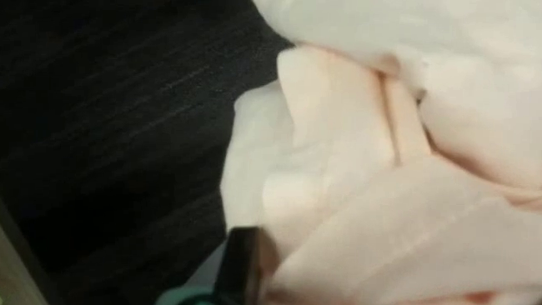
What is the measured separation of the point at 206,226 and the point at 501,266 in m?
1.17

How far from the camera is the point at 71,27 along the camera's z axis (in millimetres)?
1226

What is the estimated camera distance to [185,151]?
4.115 ft

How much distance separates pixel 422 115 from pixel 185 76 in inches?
43.98

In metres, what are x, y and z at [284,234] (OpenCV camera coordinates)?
(0.003, 0.020, 0.147)

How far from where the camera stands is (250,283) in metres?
0.13

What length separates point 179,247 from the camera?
4.203 feet

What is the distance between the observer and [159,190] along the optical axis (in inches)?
49.83

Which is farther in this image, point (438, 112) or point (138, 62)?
point (138, 62)

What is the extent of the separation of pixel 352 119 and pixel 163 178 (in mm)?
1140

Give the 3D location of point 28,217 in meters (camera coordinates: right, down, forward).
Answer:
(-0.492, 0.134, 1.275)

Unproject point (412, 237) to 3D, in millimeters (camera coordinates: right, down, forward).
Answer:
(31, 18, 130)

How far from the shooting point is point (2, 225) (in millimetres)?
547

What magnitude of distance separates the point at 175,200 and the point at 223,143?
0.15 meters

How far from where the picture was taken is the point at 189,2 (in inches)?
47.62

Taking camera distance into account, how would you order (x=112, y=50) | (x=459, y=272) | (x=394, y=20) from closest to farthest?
(x=459, y=272), (x=394, y=20), (x=112, y=50)

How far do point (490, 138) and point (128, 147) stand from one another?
1169 mm

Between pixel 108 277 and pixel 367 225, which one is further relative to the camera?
pixel 108 277

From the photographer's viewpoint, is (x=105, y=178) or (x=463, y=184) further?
(x=105, y=178)

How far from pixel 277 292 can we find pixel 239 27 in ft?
3.64

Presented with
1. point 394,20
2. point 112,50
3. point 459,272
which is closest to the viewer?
point 459,272

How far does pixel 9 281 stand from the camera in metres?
0.54

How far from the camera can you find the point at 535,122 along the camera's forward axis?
0.445 ft
